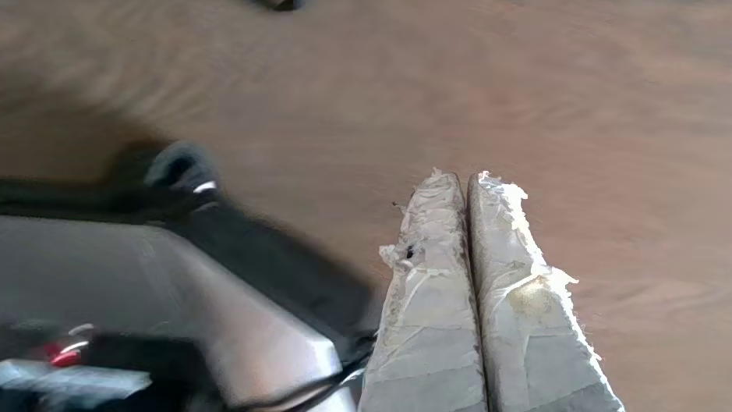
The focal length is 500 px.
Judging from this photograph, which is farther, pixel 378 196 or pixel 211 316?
pixel 378 196

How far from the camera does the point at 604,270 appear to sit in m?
0.582

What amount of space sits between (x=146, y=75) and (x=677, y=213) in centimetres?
62.9

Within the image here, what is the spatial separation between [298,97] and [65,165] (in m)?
0.322

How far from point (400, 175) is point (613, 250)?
270mm

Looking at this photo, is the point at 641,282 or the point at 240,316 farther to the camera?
the point at 641,282

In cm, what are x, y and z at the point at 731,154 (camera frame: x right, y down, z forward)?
(39.6, -5.7, 50.5)

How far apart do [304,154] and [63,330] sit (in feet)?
0.960

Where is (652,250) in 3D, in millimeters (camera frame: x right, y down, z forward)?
(339, 53, 560)

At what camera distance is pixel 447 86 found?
0.545 meters

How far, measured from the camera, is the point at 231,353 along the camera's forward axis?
17.06 inches

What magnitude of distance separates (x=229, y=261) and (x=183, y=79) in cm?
28.5

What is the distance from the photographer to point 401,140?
57.5cm

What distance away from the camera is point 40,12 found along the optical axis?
60.9 cm

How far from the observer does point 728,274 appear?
1.818 feet

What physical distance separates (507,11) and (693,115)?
0.742 ft

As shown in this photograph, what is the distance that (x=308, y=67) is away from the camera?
570 millimetres

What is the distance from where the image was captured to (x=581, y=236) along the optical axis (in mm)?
570

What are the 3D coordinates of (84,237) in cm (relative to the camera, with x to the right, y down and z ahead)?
(-21.3, 2.5, 40.4)

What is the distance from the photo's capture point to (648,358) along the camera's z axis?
0.617 meters

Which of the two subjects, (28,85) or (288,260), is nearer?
(288,260)
